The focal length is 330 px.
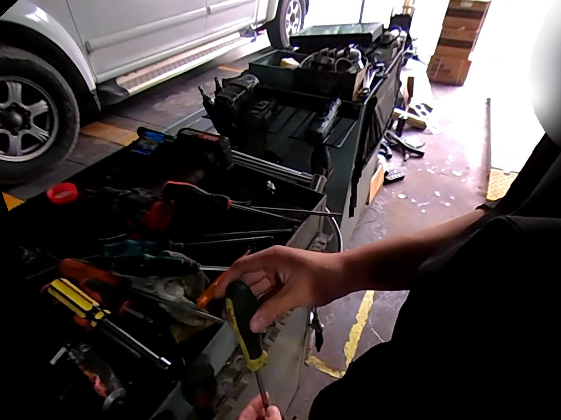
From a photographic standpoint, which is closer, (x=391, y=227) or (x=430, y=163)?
(x=391, y=227)

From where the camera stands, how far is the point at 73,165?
2135 millimetres

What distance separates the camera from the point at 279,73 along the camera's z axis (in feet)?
3.394

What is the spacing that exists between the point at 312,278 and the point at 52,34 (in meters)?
2.265

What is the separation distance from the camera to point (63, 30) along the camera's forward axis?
6.278 feet

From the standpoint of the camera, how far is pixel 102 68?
7.477ft

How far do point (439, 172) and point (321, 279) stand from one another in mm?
2543

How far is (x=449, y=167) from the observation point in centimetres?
260.7

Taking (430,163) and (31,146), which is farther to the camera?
(430,163)

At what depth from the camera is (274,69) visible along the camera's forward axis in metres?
1.043

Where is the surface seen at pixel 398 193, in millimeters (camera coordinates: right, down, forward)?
(835, -118, 2350)

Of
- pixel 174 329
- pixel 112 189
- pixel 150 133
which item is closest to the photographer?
pixel 174 329

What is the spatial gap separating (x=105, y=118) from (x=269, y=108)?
2.093 meters

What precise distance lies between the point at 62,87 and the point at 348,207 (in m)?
1.900

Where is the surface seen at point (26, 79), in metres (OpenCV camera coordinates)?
(-1.384, -0.712, 1.813)

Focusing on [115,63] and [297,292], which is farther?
[115,63]

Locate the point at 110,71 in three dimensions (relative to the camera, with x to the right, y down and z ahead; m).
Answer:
(-1.199, -0.978, 2.353)

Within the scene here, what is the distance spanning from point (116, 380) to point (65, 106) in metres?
2.176

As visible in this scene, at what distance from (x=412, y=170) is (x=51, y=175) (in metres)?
2.479

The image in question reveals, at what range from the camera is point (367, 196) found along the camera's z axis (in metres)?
2.070

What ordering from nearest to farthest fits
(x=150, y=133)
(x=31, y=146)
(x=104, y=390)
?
(x=104, y=390) → (x=150, y=133) → (x=31, y=146)

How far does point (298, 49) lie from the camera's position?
1333mm

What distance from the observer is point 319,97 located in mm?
972
